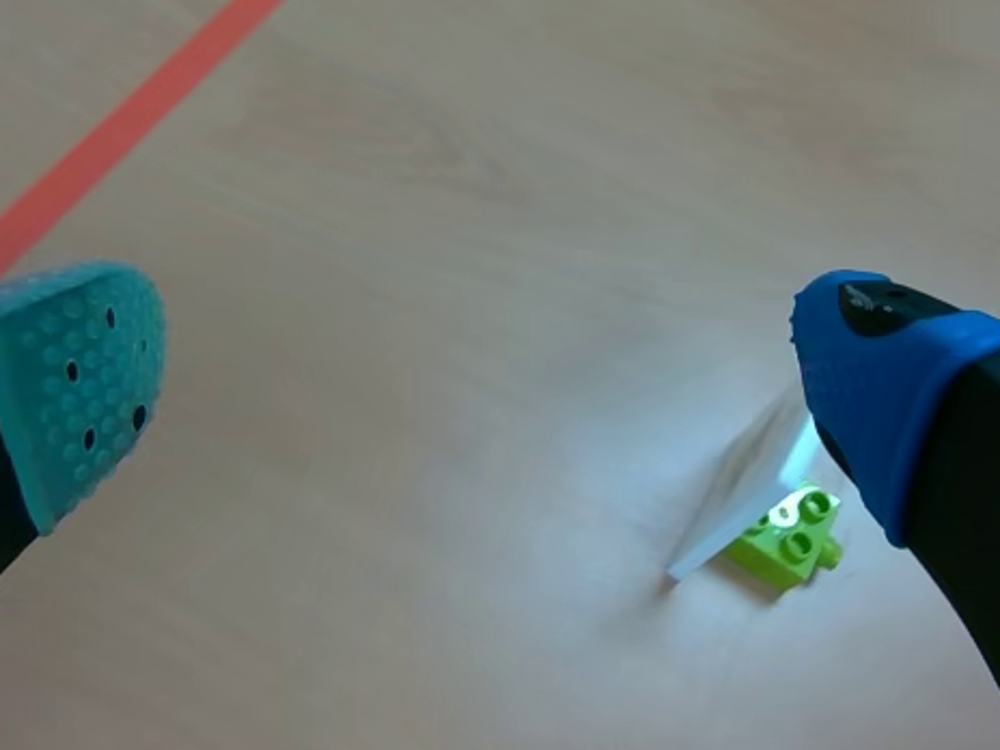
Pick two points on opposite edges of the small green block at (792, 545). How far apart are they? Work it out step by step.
Actual span ≈ 3.6 cm
Opposite edges: (756, 576), (837, 508)
Apparent span = √((837 − 756)² + (576 − 508)²) = 106 px
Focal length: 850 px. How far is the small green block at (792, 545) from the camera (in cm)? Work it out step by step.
Depth = focal length × actual span / apparent span = 850 × 3.6 / 106 = 28.9 cm
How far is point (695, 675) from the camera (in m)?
0.27
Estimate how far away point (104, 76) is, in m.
0.37
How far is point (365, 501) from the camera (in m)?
0.29
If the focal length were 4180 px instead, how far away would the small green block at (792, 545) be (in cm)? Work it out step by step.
Depth = focal length × actual span / apparent span = 4180 × 3.6 / 106 = 142.0 cm
